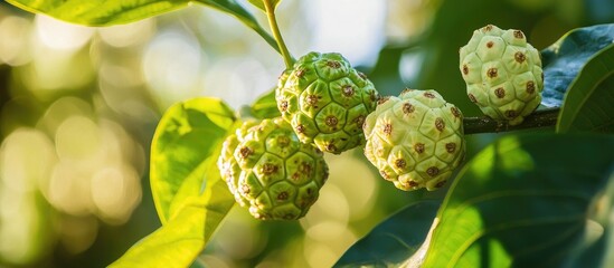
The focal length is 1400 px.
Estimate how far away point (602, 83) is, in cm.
52.1
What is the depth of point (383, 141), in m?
0.553
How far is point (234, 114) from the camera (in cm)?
68.9
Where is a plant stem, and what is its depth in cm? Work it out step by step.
Position in the image: (504, 127)
Opposite edges: (464, 127), (557, 117)
Span in pixels = √((557 − 464)² + (127 − 117)²) = 94 px
Actual span ≈ 3.8 cm
Depth = focal length × actual span / span in pixels = 1400 × 3.8 / 94 = 56.6 cm
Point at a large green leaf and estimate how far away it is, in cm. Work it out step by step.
Position in the image: (186, 151)
Opposite edges: (158, 213), (210, 98)
Span in pixels = √((210 − 158)² + (213 − 98)²) = 126 px
Actual span ≈ 6.2 cm
Depth = focal length × actual span / span in pixels = 1400 × 6.2 / 126 = 68.9 cm
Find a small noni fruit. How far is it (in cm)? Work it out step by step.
Position in the image: (272, 170)
Opposite edges: (228, 136), (314, 201)
Span in pixels = √((314 − 228)² + (201 − 136)²) = 108 px
Actual span ≈ 4.7 cm
Depth = focal length × actual span / span in pixels = 1400 × 4.7 / 108 = 60.9 cm
